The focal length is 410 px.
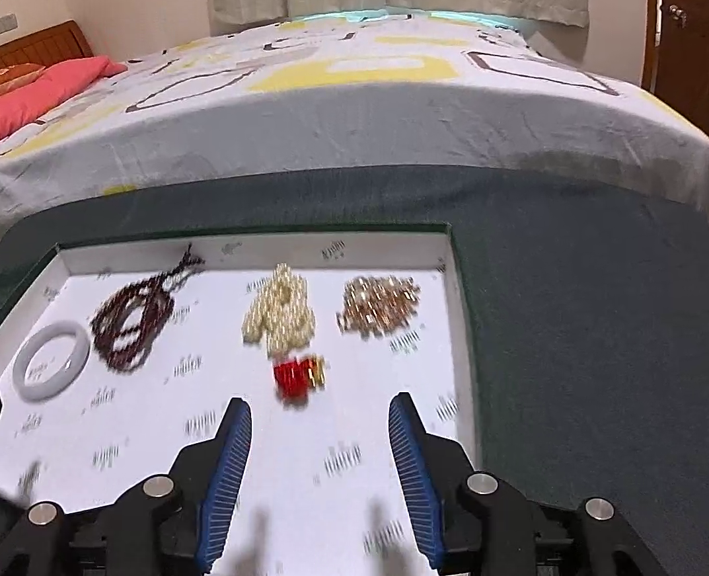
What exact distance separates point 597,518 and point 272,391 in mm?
169

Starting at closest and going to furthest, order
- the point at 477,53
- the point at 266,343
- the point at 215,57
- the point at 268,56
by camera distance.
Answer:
the point at 266,343 → the point at 477,53 → the point at 268,56 → the point at 215,57

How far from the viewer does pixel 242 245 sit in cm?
27.1

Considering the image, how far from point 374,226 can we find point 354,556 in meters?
0.188

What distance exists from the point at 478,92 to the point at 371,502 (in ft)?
1.291

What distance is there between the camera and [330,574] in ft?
0.434

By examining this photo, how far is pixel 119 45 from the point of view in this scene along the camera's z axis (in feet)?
5.225

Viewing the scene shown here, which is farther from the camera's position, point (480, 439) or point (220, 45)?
point (220, 45)

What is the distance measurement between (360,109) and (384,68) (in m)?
0.107

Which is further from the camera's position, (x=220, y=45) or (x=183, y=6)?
(x=183, y=6)

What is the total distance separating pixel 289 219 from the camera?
356mm

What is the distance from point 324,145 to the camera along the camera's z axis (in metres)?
0.429

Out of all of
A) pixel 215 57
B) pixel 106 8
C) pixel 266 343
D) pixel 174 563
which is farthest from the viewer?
pixel 106 8

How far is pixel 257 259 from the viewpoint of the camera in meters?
0.275

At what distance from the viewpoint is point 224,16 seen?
147.6cm

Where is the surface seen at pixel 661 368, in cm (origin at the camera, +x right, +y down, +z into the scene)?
(19.1, 4.6, 19.3)

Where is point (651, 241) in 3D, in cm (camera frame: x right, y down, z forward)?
(28.0, -4.7, 30.4)

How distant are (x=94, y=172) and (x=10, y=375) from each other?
37.2 centimetres

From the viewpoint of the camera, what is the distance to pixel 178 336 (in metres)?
0.238

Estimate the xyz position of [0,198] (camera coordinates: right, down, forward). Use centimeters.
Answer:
(-64.0, -17.8, 51.8)

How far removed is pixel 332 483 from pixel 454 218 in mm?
247

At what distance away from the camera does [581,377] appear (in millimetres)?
198

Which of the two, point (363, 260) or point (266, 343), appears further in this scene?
point (363, 260)
